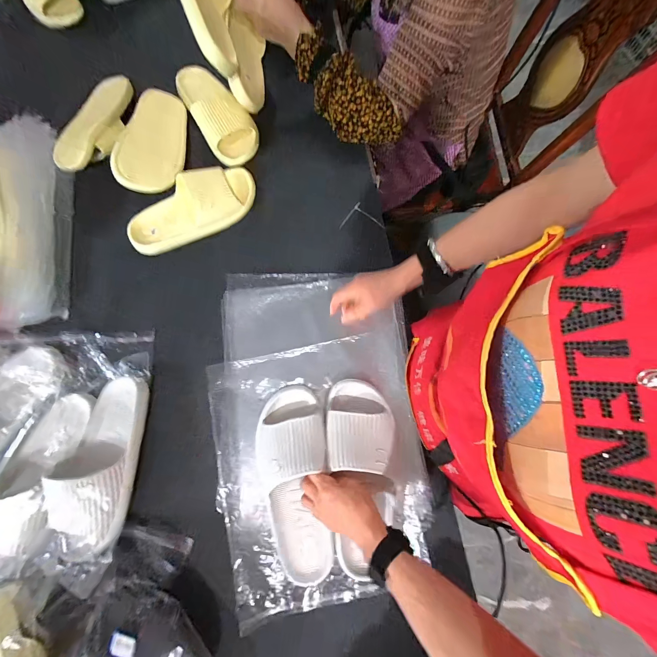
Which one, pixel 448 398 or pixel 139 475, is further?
pixel 139 475

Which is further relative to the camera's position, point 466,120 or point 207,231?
point 466,120

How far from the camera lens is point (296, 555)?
1.469ft

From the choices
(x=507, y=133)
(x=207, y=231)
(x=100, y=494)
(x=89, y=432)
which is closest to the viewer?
(x=100, y=494)

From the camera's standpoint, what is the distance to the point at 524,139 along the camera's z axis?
89.5 cm

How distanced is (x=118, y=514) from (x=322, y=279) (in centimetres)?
47.3

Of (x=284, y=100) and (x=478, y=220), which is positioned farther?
(x=284, y=100)

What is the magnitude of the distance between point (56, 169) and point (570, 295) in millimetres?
820

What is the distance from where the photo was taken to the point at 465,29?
50.5cm

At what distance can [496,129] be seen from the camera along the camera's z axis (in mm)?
1015

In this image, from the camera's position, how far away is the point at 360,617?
0.460m

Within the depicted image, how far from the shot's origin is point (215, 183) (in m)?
0.570

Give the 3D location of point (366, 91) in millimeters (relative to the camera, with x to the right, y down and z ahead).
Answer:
(71, -439, 563)

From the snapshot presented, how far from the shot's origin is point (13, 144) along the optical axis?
1.904ft

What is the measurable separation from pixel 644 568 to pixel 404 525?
1.239 feet

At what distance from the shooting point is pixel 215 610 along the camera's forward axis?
0.432 meters

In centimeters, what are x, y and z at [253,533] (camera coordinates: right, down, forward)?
(-11.4, 31.2, 46.2)

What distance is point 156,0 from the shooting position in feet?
2.448

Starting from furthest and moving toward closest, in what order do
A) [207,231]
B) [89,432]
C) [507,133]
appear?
1. [507,133]
2. [207,231]
3. [89,432]

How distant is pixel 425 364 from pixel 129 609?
20.12 inches

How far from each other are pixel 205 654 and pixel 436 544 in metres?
0.349

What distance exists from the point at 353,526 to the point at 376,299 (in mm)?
306

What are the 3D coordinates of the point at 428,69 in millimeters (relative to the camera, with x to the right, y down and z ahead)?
(175, -455, 533)
